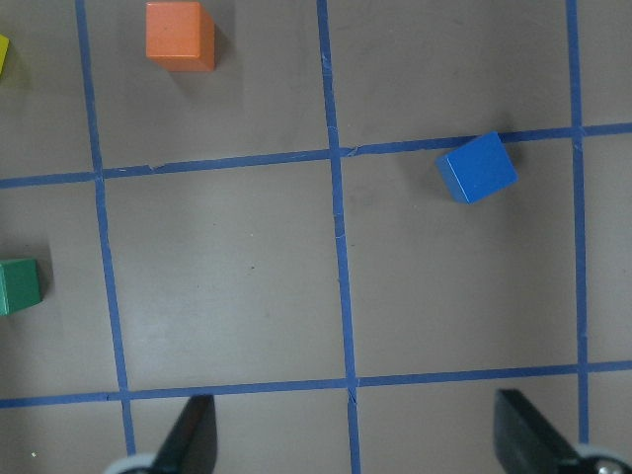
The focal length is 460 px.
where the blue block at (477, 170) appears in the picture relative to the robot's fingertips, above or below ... above
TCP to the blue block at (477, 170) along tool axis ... 25.5 centimeters
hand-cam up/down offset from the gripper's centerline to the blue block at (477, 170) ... 8.9 centimeters up
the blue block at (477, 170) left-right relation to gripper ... right
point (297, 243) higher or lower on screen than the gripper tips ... higher
